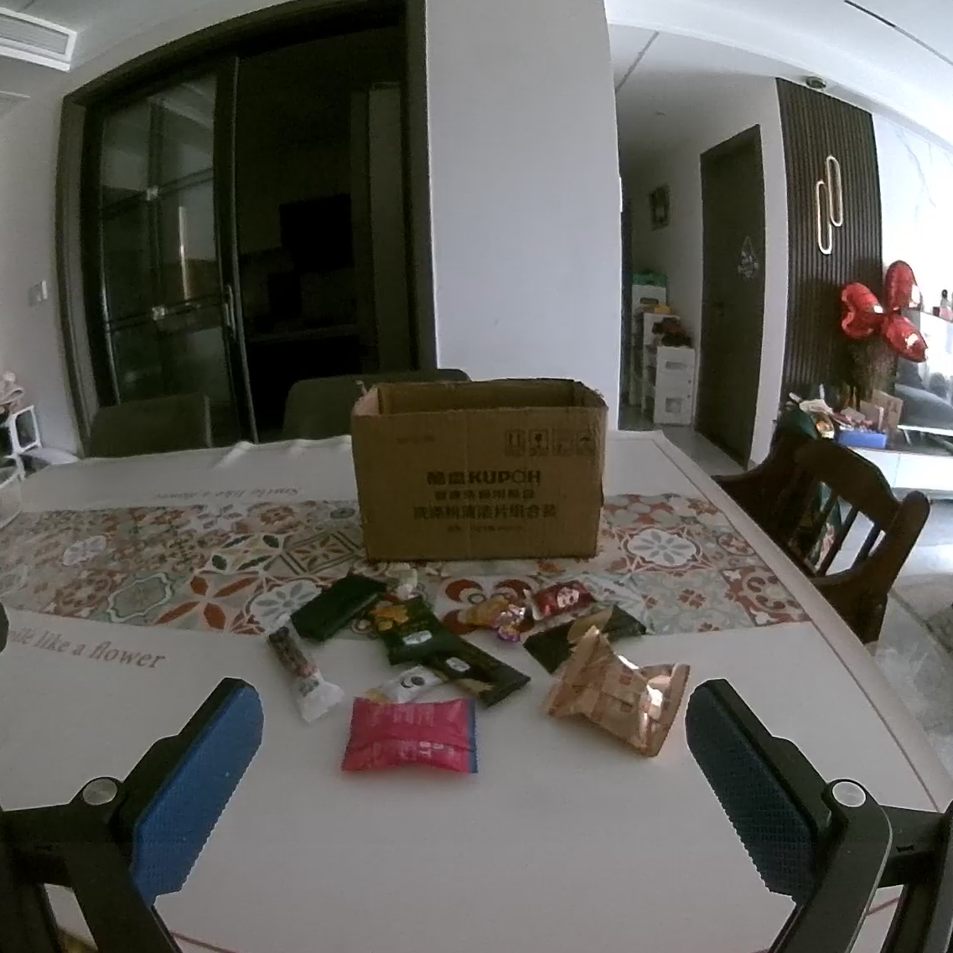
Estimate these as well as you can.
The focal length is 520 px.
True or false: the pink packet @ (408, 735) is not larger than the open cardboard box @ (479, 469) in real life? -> True.
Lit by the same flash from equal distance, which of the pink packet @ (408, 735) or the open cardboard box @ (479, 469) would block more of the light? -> The open cardboard box.
